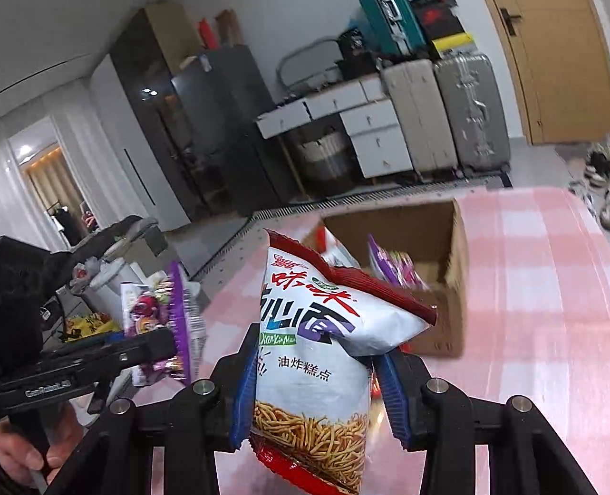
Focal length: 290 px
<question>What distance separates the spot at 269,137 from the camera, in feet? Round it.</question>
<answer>7</answer>
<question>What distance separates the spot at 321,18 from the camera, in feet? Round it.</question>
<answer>6</answer>
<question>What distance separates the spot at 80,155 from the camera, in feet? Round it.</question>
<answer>9</answer>
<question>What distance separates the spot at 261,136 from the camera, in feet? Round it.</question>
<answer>7</answer>
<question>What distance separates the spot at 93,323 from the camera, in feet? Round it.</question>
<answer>2</answer>
